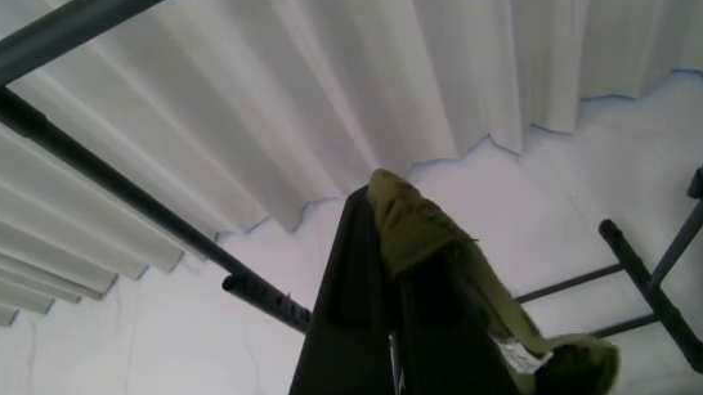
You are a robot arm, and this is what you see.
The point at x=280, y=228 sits 1.563 m from the camera.
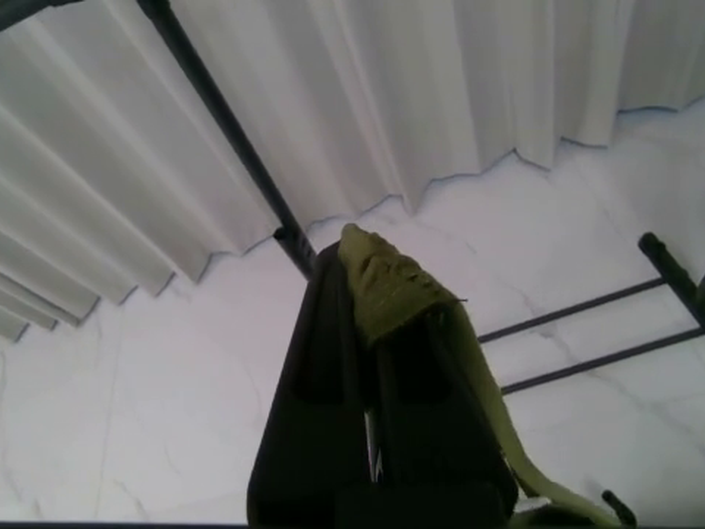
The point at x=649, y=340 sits 1.168 m from the camera.
